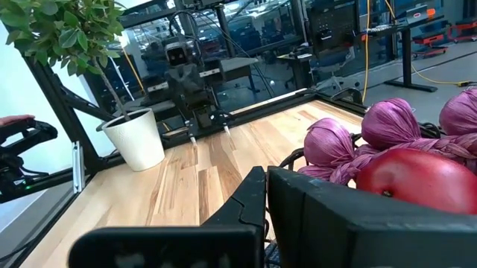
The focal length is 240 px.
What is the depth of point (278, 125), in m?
0.673
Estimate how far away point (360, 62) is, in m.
3.771
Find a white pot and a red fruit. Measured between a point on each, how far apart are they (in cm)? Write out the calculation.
White pot: pixel (133, 135), depth ≈ 59.2 cm
Red fruit: pixel (411, 175), depth ≈ 16.3 cm
Offset across the image ≈ 38.9 cm
Depth offset = 59.2 - 16.3 = 42.9 cm
Distance = √(offset across the image² + depth offset²) = √(38.9² + 42.9²) = 57.9 cm
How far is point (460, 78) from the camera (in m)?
2.846
